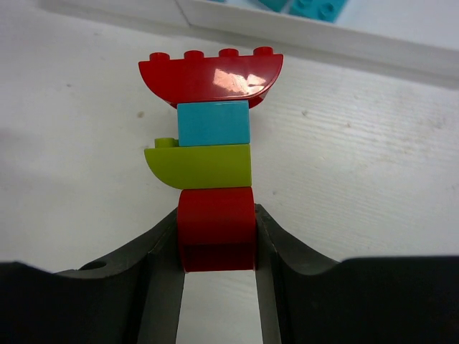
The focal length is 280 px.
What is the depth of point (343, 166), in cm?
20.8
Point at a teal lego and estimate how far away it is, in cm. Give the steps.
Position in the image: (320, 10)
Opposite edges: (290, 11), (341, 11)
Span in pixels = 341 - 290 = 51 px
Real span ≈ 3.3 cm
Distance = focal length · real span / span in pixels = 280 · 3.3 / 51 = 18.1 cm
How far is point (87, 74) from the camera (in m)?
0.234
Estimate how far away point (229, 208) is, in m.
0.118
